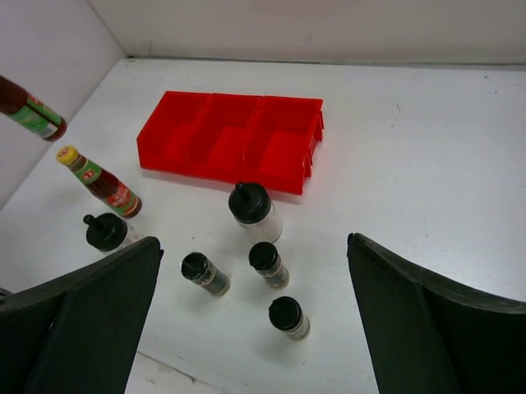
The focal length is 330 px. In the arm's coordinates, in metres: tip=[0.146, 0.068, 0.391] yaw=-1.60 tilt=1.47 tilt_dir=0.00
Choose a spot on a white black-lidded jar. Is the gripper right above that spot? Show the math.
White black-lidded jar: pixel (251, 205)
Going straight down, the gripper lands at: (326, 357)
Gap right in the image ≈ -0.079 m
Gap up in the image ≈ 0.191 m
Image right, in the arm's axes = (cos(yaw), sin(yaw)) = (cos(-1.60), sin(-1.60)) = (-0.029, -1.000)
Image up, in the arm's axes = (-sin(yaw), cos(yaw)) = (1.000, -0.029)
Move = gap right × image right + gap up × image up = -0.079 × (-0.029, -1.000) + 0.191 × (1.000, -0.029) = (0.193, 0.073) m
Goal = tip + move = (0.146, 0.068) + (0.193, 0.073) = (0.339, 0.141) m
Distance to move = √(0.193² + 0.073²) = 0.206 m
Lined up (within 0.02 m)? 0.206 ≥ 0.02, so no
